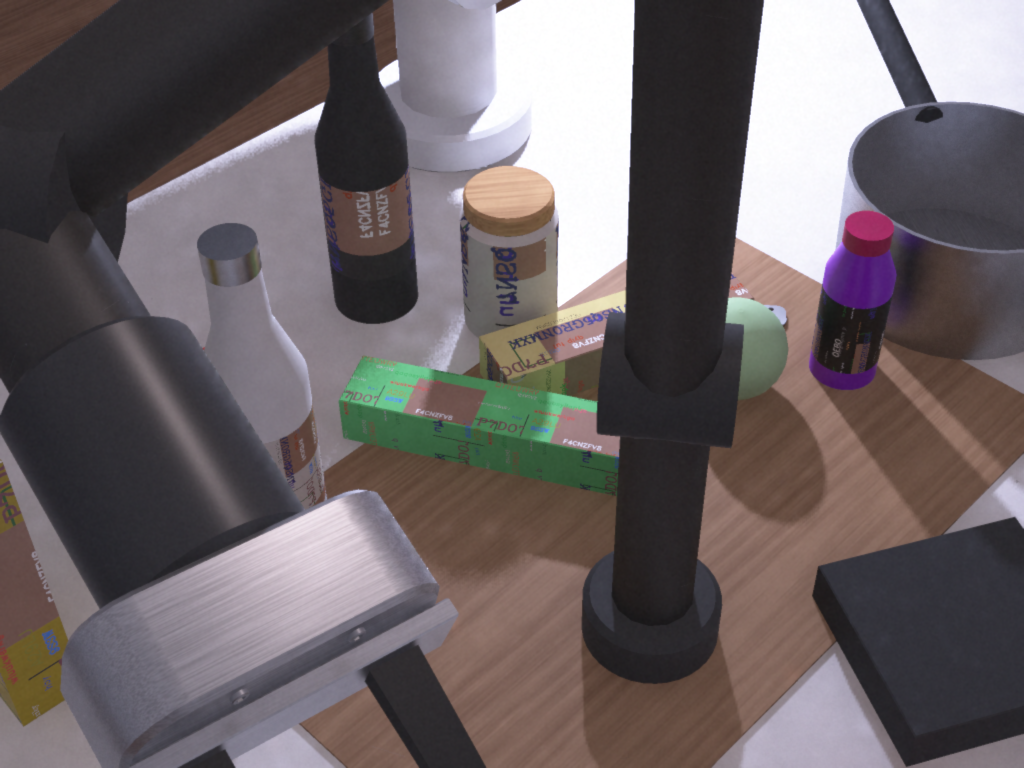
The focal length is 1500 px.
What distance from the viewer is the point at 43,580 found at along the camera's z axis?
772 millimetres

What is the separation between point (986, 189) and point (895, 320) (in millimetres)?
162

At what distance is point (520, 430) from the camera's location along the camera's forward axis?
926 millimetres

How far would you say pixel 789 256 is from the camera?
1102 mm

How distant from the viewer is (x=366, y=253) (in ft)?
3.31

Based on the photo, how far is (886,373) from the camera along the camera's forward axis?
1.01 meters

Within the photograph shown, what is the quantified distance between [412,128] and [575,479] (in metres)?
0.36

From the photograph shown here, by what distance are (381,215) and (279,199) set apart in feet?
0.64

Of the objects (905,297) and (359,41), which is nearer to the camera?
(359,41)

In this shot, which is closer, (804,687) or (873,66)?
(804,687)

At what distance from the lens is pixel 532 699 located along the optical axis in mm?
828

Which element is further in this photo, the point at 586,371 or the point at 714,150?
the point at 586,371

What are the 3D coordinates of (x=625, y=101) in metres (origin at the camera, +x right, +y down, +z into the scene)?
(0.094, -0.234, 1.249)

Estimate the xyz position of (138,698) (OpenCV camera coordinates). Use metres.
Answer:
(-0.089, 0.075, 0.357)

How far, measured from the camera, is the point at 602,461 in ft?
3.00

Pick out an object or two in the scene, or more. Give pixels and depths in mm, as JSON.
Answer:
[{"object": "box", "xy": [935, 636], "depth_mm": 819}]

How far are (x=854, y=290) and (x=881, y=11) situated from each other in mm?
295

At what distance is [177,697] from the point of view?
35.7 centimetres
